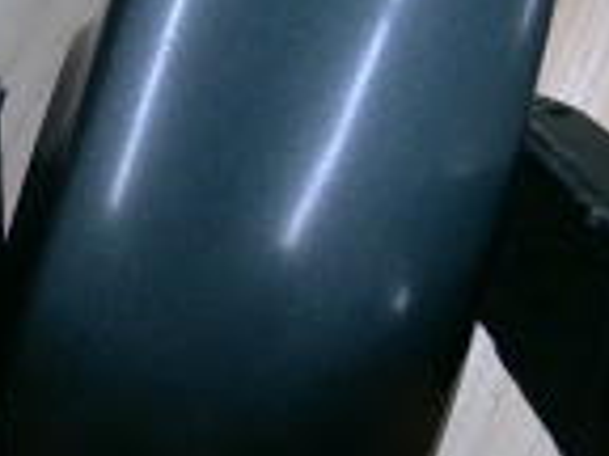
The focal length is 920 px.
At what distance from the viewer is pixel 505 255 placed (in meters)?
0.099

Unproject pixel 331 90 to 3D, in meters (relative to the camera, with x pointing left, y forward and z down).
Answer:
(-0.002, 0.082, -0.012)

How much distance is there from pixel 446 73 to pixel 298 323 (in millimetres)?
26

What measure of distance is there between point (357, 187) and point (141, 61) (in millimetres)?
22

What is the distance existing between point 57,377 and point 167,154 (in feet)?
0.072

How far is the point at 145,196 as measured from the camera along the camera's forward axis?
0.080m

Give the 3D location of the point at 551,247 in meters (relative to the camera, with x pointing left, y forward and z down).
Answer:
(-0.023, 0.090, 0.002)

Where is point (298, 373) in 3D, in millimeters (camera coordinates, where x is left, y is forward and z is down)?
(1, 82, 12)

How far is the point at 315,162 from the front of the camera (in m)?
0.081

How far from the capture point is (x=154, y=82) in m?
0.080

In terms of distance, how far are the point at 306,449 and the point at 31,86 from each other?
86 mm

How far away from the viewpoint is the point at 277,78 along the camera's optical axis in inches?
3.19

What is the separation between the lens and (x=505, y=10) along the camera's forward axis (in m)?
0.088

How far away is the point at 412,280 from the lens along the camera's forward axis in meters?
0.085

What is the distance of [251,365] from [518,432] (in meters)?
0.086

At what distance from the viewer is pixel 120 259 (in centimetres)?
8.0

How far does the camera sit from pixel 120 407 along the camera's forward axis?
0.264 ft

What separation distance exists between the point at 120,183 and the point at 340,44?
0.076 ft
